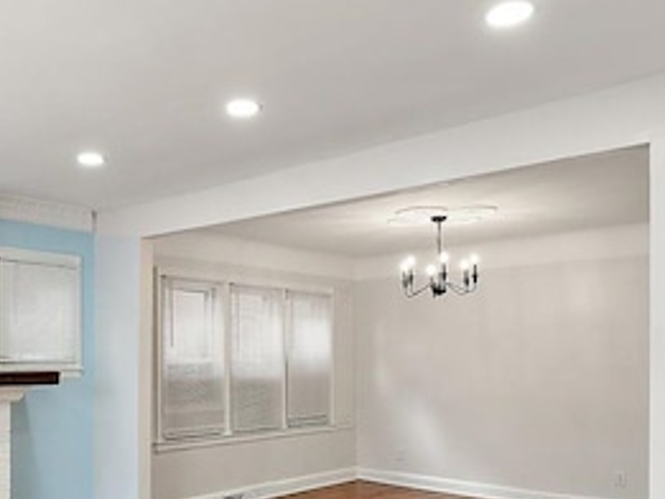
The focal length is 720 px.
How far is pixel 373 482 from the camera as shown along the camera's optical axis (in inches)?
314

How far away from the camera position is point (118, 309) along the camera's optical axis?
17.7 feet

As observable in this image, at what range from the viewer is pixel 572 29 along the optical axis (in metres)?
2.83

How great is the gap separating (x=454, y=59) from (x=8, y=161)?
2.62 m

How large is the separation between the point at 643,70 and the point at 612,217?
11.0 ft

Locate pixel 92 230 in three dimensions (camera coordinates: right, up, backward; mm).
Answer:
(-1950, 152, -5650)

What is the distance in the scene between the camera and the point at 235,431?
22.0ft

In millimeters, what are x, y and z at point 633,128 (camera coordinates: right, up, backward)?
(1198, 463, -3356)

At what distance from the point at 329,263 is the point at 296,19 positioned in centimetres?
564

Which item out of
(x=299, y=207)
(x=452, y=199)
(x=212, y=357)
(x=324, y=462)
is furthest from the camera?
(x=324, y=462)

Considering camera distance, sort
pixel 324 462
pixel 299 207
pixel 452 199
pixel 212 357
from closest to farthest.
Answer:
pixel 299 207 < pixel 452 199 < pixel 212 357 < pixel 324 462

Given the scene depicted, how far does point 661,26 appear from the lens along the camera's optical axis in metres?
2.87

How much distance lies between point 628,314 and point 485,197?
7.35 ft

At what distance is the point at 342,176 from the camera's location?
426cm

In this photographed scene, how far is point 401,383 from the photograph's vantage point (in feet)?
26.3

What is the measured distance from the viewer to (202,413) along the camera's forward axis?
6.37 m

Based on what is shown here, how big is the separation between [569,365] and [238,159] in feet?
13.7

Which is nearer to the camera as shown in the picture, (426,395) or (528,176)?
(528,176)

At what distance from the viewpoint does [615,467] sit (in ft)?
21.9

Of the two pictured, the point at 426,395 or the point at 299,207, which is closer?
the point at 299,207

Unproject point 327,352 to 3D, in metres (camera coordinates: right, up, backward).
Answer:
(-0.09, -1.17, -7.97)

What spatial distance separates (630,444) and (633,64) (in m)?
4.43

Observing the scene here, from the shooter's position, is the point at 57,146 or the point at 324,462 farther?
the point at 324,462
